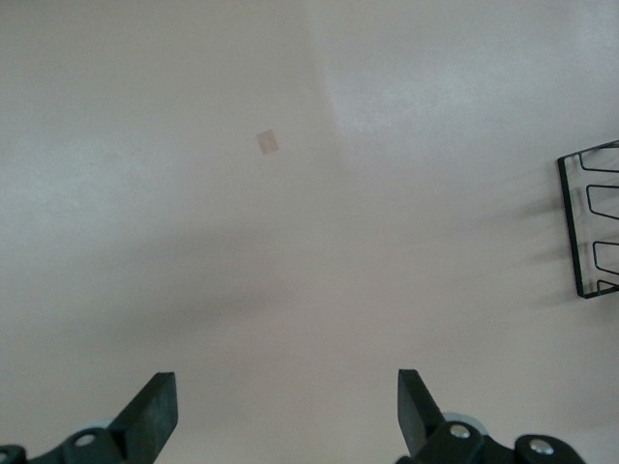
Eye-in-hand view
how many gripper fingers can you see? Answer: two
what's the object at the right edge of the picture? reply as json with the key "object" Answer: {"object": "black wire rack"}
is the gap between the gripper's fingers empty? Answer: yes, it's empty
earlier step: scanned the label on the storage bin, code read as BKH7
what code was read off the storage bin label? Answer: BKH7
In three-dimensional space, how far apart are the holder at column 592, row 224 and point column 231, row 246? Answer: That's roughly 54.8 centimeters.
